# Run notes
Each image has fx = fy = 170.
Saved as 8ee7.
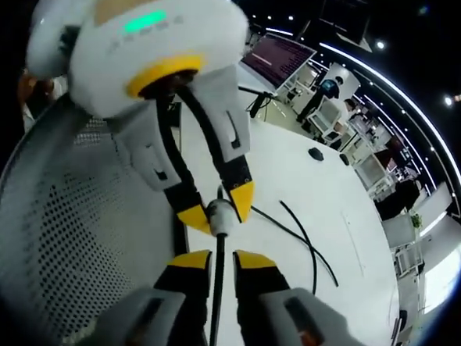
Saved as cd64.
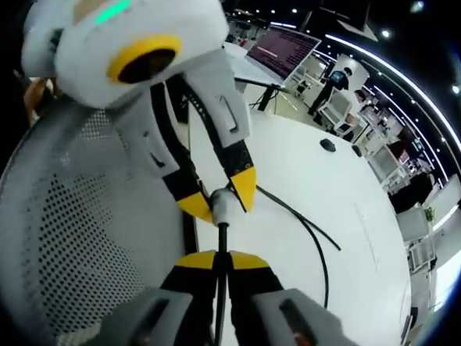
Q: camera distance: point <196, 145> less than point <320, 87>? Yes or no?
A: yes
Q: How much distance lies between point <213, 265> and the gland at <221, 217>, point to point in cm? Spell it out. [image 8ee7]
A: seventeen centimetres
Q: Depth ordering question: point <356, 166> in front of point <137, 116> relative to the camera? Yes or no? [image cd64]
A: no
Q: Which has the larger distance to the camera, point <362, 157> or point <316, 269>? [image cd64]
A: point <362, 157>
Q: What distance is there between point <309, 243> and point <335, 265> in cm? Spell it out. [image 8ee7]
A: thirteen centimetres
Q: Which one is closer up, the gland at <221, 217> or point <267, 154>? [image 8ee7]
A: the gland at <221, 217>
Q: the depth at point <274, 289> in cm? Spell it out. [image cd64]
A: six centimetres
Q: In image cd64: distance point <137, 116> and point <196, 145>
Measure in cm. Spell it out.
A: thirty-one centimetres
